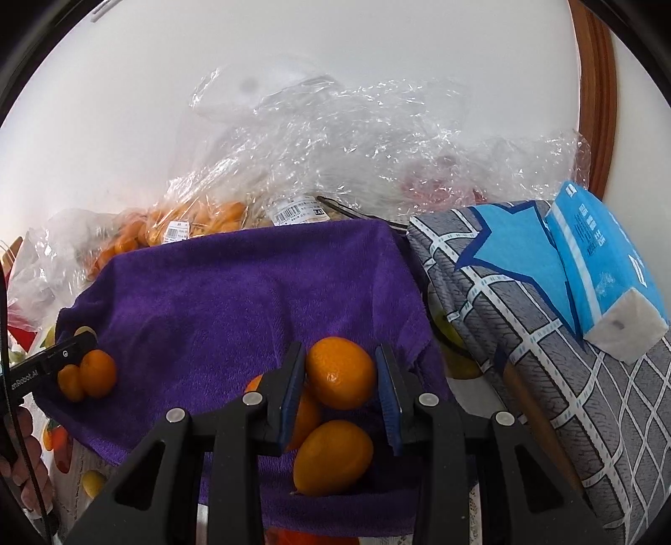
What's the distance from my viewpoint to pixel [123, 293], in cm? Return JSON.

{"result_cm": 22.0}

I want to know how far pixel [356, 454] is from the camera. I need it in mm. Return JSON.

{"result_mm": 90}

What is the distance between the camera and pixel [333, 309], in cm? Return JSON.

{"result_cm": 18.8}

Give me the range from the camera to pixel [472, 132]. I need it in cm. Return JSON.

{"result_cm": 26.9}

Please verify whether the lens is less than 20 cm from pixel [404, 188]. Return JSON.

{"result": false}

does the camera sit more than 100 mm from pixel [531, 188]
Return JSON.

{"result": true}

